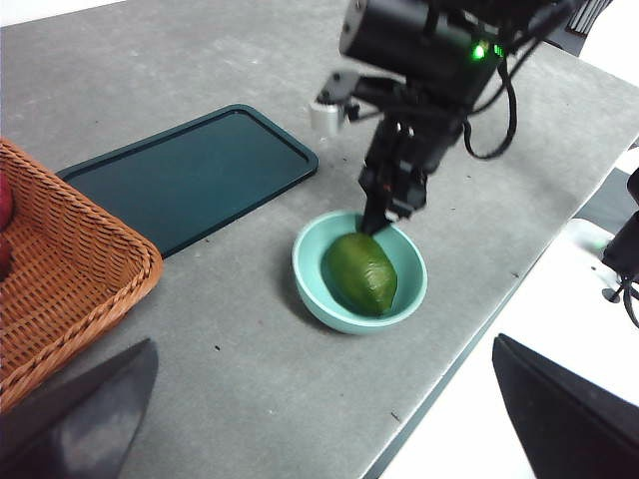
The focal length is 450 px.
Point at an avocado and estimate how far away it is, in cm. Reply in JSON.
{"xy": [360, 273], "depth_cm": 41.2}
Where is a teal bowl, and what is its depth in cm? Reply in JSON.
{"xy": [318, 235], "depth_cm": 44.3}
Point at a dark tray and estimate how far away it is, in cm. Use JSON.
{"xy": [187, 180], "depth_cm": 51.6}
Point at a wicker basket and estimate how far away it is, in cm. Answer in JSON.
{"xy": [83, 268], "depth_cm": 41.8}
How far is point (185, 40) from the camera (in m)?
0.742
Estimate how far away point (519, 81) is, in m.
0.789
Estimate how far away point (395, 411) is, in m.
0.372
